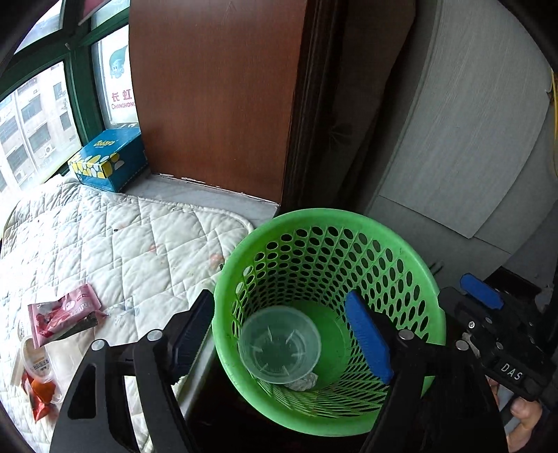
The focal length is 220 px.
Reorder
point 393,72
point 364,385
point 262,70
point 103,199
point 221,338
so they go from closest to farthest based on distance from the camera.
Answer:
point 221,338
point 262,70
point 364,385
point 103,199
point 393,72

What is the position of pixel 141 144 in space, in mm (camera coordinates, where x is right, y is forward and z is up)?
(-300, 368, 203)

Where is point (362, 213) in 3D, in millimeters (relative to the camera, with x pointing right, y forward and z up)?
(251, 608, 73)

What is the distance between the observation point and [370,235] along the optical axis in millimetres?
285

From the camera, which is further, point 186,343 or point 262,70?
point 262,70

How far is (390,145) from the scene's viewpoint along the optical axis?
445 millimetres

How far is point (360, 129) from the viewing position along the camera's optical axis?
50.0 cm

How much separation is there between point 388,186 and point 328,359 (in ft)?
1.430

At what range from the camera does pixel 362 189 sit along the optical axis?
0.626 meters

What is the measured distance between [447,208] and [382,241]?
0.373m

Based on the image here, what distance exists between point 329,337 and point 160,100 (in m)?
0.543

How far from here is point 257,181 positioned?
0.338 metres

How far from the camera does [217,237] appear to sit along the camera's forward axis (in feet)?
0.980

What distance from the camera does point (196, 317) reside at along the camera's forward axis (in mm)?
85

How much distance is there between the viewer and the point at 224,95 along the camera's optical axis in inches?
9.36

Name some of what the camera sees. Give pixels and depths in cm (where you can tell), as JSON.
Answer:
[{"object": "clear plastic cup", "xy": [279, 345]}, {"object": "brown wooden panel", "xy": [216, 91], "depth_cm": 23.5}, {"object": "small white cup", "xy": [35, 359]}, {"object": "pink wrapper", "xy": [63, 314]}, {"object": "orange packet", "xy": [40, 394]}, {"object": "grey cabinet", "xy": [464, 139]}]

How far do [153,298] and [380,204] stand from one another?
566mm

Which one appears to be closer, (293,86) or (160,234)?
(293,86)
